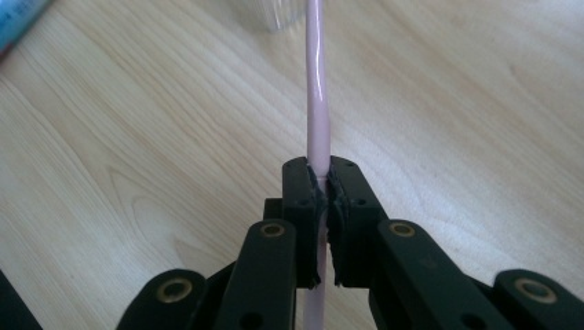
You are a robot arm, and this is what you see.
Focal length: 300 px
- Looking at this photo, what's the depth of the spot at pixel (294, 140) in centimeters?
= 19.9
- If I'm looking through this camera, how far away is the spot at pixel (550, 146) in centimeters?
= 18.2
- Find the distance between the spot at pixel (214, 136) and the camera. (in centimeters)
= 20.5
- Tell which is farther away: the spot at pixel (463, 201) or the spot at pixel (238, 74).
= spot at pixel (238, 74)
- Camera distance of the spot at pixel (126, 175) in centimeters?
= 20.7
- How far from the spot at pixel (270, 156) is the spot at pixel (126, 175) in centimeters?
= 10.3
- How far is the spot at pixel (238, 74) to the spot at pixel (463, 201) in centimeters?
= 16.9
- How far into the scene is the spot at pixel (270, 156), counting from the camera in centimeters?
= 19.9
